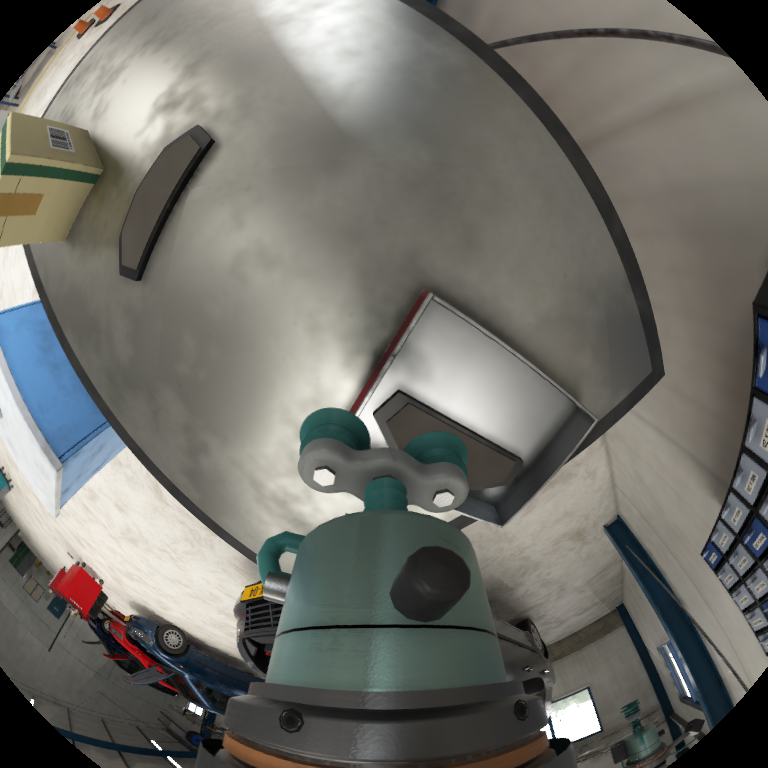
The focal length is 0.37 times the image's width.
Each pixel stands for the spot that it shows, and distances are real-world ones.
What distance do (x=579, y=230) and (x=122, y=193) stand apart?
0.36 metres

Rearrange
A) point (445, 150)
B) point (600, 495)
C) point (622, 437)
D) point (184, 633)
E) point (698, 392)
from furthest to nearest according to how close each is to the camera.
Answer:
point (184, 633), point (600, 495), point (622, 437), point (698, 392), point (445, 150)

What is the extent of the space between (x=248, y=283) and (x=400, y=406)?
0.425ft

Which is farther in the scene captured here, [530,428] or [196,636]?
[196,636]

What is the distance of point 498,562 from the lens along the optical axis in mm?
1766

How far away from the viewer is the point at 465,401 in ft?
0.63

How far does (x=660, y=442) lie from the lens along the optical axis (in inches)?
29.92

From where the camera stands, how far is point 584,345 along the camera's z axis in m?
0.18

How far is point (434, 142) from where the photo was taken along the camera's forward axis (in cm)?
13.3

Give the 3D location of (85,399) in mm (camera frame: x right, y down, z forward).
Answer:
(-833, 43, 489)

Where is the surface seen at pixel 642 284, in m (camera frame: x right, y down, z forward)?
(0.217, -0.084, 0.162)

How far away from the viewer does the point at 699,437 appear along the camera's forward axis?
49.8cm

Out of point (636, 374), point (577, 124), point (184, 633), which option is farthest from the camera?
point (184, 633)

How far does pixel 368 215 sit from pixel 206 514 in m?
0.31

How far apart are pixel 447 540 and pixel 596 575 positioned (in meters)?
3.77

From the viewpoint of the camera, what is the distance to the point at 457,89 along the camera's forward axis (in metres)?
0.12

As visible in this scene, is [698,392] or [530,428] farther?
[698,392]

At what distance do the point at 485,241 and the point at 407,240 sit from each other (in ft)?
0.16

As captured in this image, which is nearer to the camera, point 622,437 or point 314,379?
point 314,379

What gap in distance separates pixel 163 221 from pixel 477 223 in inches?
8.65

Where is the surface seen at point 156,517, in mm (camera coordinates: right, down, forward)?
(-1862, 1092, 1650)

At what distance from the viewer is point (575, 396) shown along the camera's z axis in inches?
7.72

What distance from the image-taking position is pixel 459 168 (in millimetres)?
140
